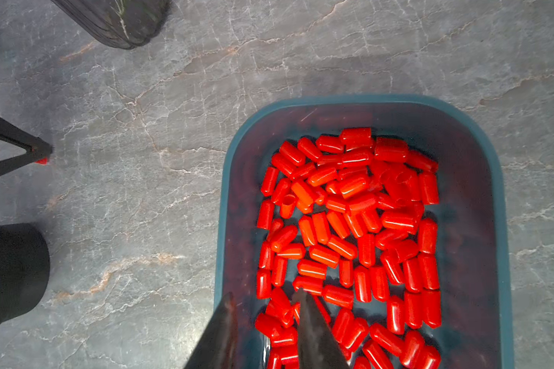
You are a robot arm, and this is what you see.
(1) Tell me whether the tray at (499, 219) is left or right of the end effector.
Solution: Right, no doubt.
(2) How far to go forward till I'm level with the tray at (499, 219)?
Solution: 4.8 cm.
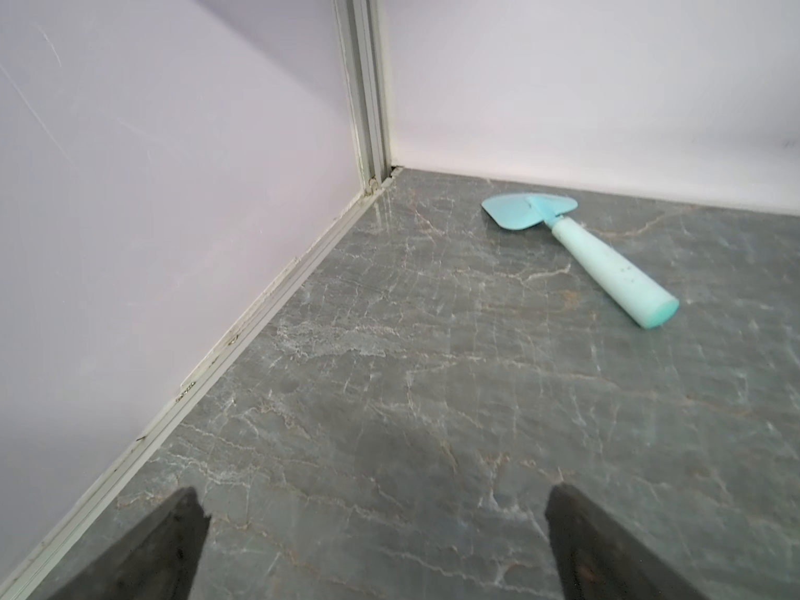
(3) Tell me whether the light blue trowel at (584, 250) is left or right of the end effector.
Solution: Right, no doubt.
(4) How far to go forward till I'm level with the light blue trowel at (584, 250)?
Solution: 20.2 cm.
